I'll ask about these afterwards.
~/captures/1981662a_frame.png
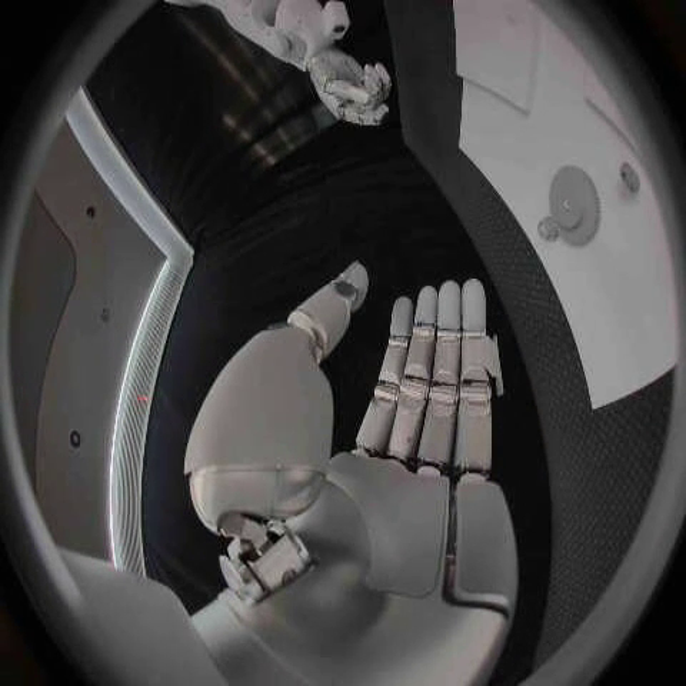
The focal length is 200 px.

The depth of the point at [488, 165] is 162mm.
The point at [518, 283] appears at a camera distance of 177mm.
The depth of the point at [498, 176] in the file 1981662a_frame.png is 154mm.
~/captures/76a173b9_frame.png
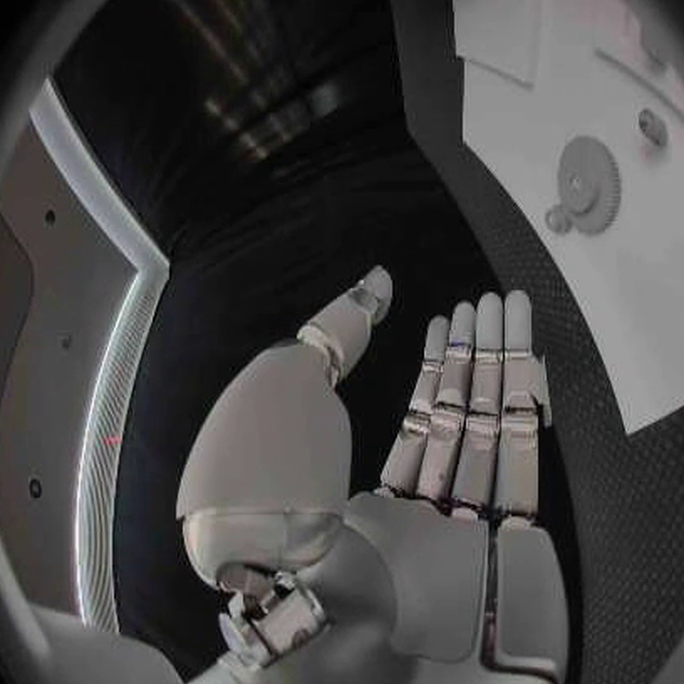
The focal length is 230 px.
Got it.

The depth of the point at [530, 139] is 119mm.
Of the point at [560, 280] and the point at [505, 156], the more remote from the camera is the point at [505, 156].
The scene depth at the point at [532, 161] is 127mm.
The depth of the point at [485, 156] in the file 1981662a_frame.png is 161mm.
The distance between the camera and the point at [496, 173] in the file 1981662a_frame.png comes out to 154mm.
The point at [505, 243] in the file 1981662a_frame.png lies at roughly 183mm from the camera.
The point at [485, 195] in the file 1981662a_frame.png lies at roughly 192mm from the camera.
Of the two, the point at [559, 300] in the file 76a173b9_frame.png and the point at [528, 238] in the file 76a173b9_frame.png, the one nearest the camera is the point at [559, 300] in the file 76a173b9_frame.png.
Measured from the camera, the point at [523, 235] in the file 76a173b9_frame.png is 172mm away.
